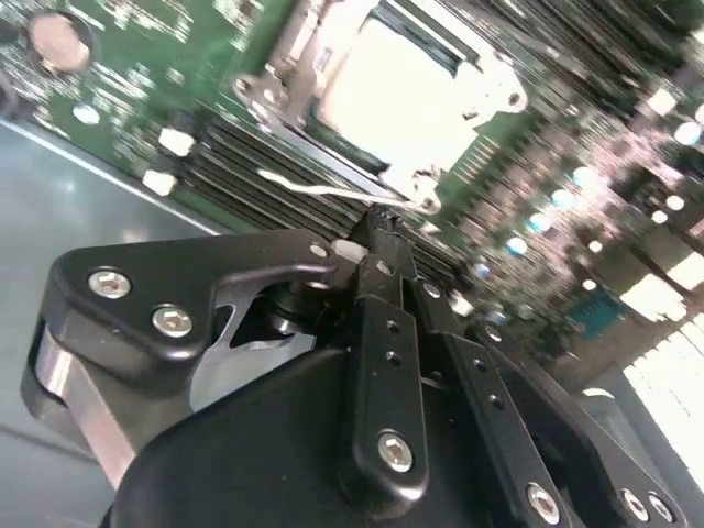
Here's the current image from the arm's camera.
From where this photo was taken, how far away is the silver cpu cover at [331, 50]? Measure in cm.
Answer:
16.2 centimeters
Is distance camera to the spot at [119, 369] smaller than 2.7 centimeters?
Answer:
No
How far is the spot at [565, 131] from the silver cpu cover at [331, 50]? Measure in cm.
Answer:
10.3 centimeters
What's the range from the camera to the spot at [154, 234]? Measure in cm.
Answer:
19.8 centimeters
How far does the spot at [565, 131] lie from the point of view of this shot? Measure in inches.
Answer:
7.2 inches
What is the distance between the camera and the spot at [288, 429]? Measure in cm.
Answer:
6.6 centimeters
